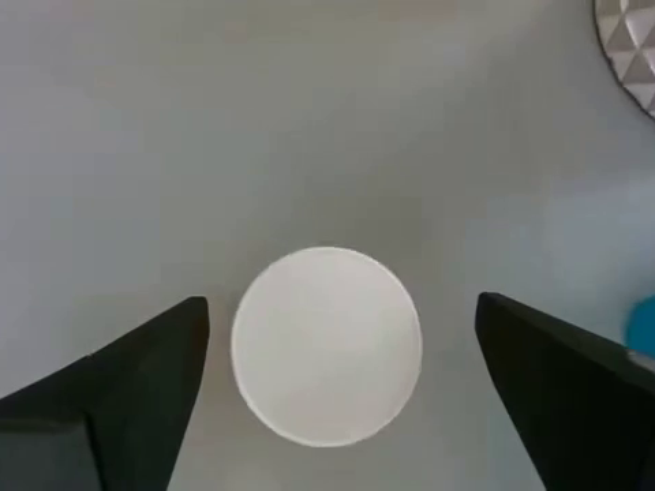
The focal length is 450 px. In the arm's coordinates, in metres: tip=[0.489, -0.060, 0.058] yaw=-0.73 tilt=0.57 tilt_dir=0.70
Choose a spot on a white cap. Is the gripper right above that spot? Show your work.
White cap: pixel (326, 345)
Where the gripper would land: (353, 317)
Error right in the picture ≈ -0.007 m
Error up in the picture ≈ -0.007 m
Picture right, in the arm's axes = (cos(yaw), sin(yaw)) = (cos(-0.73), sin(-0.73)) = (0.745, -0.667)
Picture up, in the arm's axes = (-sin(yaw), cos(yaw)) = (0.667, 0.745)
Move = error right * picture right + error up * picture up = -0.007 * (0.745, -0.667) + (-0.007) * (0.667, 0.745) = (-0.010, -0.001) m
New position = tip + move = (0.489, -0.060) + (-0.010, -0.001) = (0.479, -0.061) m
Distance to move = sqrt((-0.010)^2 + (-0.001)^2) = 0.010 m
Lined up (within 0.02 m)? 0.010 < 0.02, so yes
